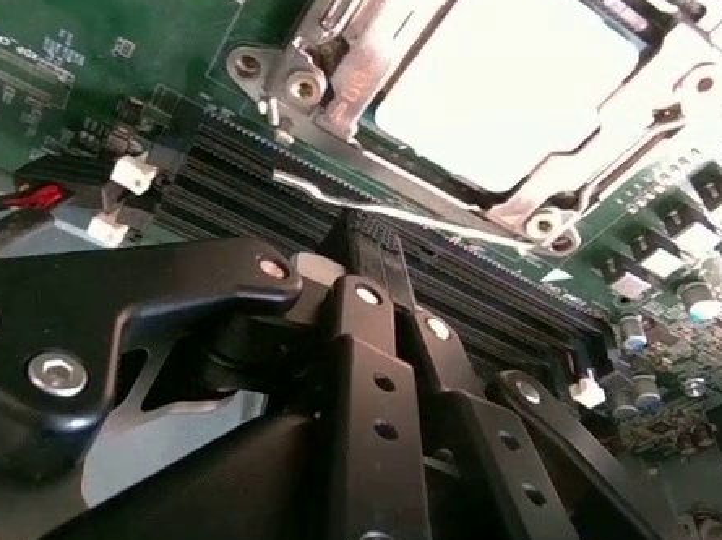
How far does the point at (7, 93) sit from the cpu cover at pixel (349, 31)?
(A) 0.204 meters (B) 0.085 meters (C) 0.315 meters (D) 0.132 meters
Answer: (B) 0.085 meters
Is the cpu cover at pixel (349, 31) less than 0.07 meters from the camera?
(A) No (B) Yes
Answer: (A) No
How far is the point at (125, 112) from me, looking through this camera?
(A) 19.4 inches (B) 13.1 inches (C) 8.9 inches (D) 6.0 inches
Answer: (D) 6.0 inches
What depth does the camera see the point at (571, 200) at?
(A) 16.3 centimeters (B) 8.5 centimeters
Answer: (A) 16.3 centimeters
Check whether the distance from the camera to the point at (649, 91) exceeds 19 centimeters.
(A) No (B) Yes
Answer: (A) No
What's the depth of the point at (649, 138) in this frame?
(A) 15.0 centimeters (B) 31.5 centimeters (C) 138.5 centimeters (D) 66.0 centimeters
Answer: (A) 15.0 centimeters
